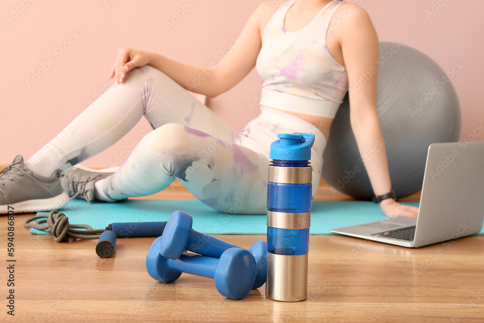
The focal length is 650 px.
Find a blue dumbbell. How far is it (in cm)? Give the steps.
Pixel: (208, 267)
Edge pixels: (146, 261), (254, 275)
Size in pixels = sqrt((254 - 146)**2 + (275 - 261)**2) = 109 px
Real size ~ 19.9 cm
Distance from the camera = focal length * real size / size in pixels = 650 * 19.9 / 109 = 118.7 cm
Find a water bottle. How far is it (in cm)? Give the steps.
Pixel: (289, 217)
Edge pixels: (284, 301), (292, 134)
Size in pixels = sqrt((292 - 284)**2 + (301 - 134)**2) = 167 px
Real size ~ 29.4 cm
Distance from the camera = focal length * real size / size in pixels = 650 * 29.4 / 167 = 114.4 cm
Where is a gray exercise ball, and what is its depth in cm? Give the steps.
Pixel: (400, 121)
Edge pixels: (346, 193), (437, 66)
Size in pixels = sqrt((437 - 346)**2 + (193 - 66)**2) = 156 px
Real size ~ 53.5 cm
Distance from the camera = focal length * real size / size in pixels = 650 * 53.5 / 156 = 222.9 cm
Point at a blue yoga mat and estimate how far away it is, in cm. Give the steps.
Pixel: (213, 217)
Edge pixels: (39, 214), (416, 205)
Size in pixels = sqrt((416 - 39)**2 + (214 - 205)**2) = 377 px
Real size ~ 112.5 cm
Distance from the camera = focal length * real size / size in pixels = 650 * 112.5 / 377 = 194.0 cm
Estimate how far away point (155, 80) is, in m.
1.952
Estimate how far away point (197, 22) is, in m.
2.852
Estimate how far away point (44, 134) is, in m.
2.794
